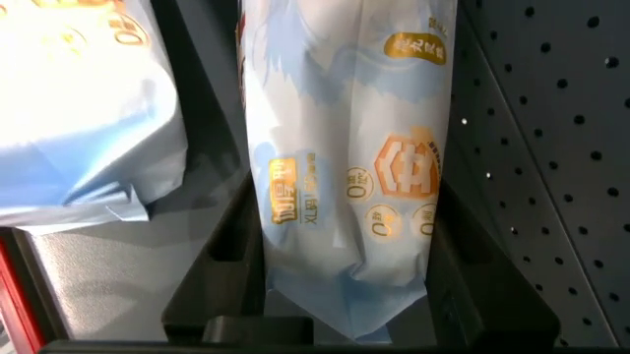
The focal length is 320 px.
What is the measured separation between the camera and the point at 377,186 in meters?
0.093

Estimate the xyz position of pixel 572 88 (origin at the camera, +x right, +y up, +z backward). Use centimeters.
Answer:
(16.5, 5.6, -19.9)

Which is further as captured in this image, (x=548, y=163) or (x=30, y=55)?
(x=548, y=163)

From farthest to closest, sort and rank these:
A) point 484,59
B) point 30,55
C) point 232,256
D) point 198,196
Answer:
point 484,59 > point 198,196 > point 232,256 > point 30,55

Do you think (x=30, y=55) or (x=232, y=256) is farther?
(x=232, y=256)

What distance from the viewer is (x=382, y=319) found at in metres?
0.108

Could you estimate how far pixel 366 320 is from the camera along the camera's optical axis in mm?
109

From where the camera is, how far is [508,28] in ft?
0.715

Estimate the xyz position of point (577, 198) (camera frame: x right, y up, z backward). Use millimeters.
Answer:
(181, -14, -215)

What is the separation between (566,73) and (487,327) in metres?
0.206

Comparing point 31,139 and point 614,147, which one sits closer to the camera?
point 31,139

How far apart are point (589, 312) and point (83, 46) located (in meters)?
0.331

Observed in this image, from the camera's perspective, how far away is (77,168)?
7.9cm

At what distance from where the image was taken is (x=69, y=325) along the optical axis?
0.474 ft

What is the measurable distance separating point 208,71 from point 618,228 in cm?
27.9

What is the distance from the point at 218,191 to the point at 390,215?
118 millimetres

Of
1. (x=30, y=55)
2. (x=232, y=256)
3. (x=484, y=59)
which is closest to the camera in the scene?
(x=30, y=55)

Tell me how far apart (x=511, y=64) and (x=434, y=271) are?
19.6cm

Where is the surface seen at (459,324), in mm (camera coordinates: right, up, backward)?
(36, -36, -78)

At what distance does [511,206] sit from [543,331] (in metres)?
0.219

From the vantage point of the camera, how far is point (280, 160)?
8.9cm

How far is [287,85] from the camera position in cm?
8.4

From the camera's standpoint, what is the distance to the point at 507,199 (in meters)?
0.256
